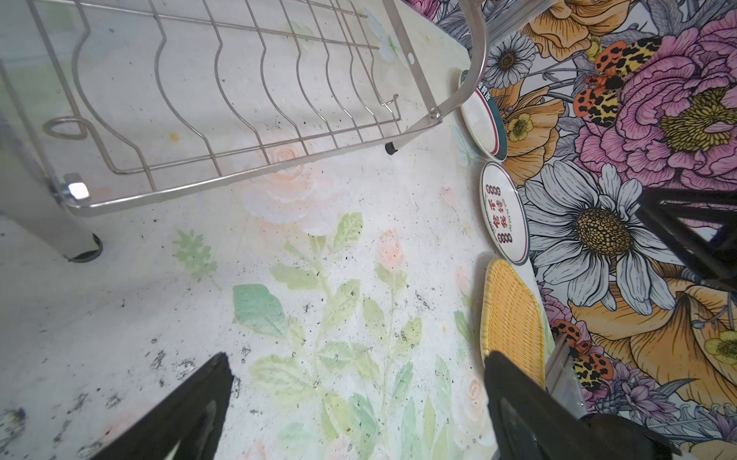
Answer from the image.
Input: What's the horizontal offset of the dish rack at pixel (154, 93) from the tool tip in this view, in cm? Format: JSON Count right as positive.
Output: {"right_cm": -15.1}
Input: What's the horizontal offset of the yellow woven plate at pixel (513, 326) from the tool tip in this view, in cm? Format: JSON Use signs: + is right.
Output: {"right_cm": 25.7}
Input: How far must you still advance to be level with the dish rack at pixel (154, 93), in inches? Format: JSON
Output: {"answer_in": 5.8}
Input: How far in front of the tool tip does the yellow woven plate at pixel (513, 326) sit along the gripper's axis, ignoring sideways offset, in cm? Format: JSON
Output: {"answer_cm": 25.2}
